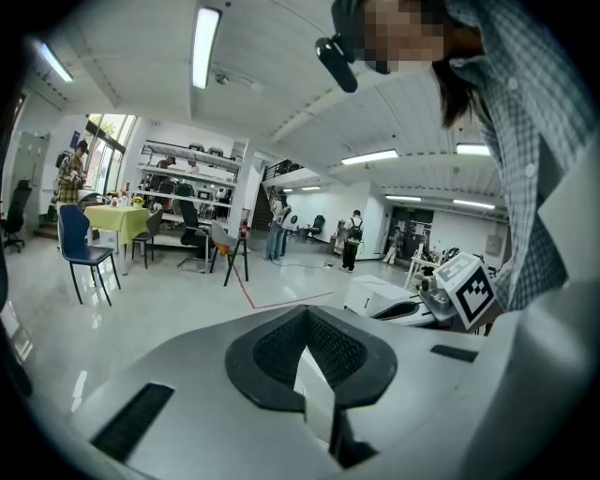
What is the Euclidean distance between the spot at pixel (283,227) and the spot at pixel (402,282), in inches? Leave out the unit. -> 131.5
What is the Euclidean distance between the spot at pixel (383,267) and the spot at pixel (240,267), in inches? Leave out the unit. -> 178.8
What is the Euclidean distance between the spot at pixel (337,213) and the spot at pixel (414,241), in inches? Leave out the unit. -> 138.4
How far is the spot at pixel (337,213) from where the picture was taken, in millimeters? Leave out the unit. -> 5171
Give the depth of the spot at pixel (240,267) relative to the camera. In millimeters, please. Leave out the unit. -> 2233
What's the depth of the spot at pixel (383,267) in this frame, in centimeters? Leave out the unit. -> 454.1
